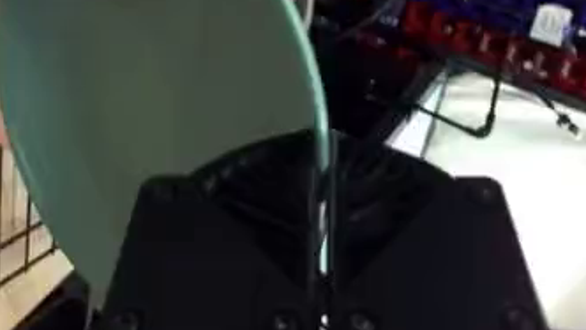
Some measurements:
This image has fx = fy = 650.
The depth of the point at (438, 76) is 2.8 m.
The point at (540, 235) has a depth from the camera of 3.1 m.
The range from the camera to the point at (500, 161) is 2.9 m.
As for the point at (472, 36) and the point at (569, 290), the farther away is the point at (472, 36).
The depth of the point at (549, 209) is 3.0 m.
The point at (435, 138) sits 3.0 m from the camera.
